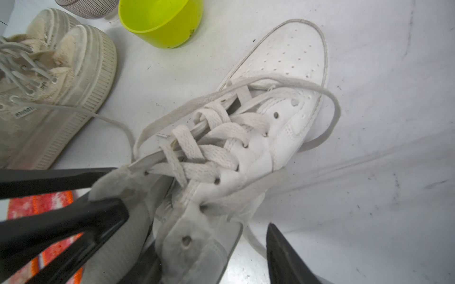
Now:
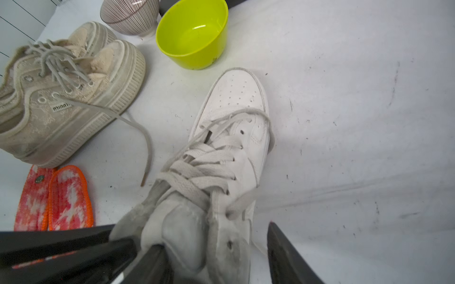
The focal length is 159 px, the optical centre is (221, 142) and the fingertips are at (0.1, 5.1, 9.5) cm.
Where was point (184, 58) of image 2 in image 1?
[155, 33]
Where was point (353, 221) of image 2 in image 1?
[368, 200]
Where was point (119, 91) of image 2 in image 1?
[89, 85]
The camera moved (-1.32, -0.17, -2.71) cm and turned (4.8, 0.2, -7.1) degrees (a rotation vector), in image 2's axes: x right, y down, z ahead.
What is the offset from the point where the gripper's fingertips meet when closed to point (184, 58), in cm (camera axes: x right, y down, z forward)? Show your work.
Match in image 1: (155, 33)
Lens distortion: small, but non-square pixels can throw off triangulation
Estimated depth ≈ 22.8 cm
Right of the camera ≈ -5.2 cm
Down from the camera ≈ -11.2 cm
From the fingertips = (right, down, depth) - fingertips = (-5.2, -11.2, 22.8) - (0.1, 5.1, 9.5) = (-5.3, -16.3, 13.3) cm
Between the fingers? no
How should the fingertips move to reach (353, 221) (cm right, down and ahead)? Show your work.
Match in image 1: (368, 200)
Lens distortion: small, but non-square pixels can throw off triangulation
Estimated depth ≈ 15.7 cm
Right of the camera ≈ 13.1 cm
Down from the camera ≈ 7.4 cm
From the fingertips = (right, down, depth) - fingertips = (13.1, 7.4, 15.7) - (0.1, 5.1, 9.5) = (13.0, 2.3, 6.2) cm
Between the fingers? no
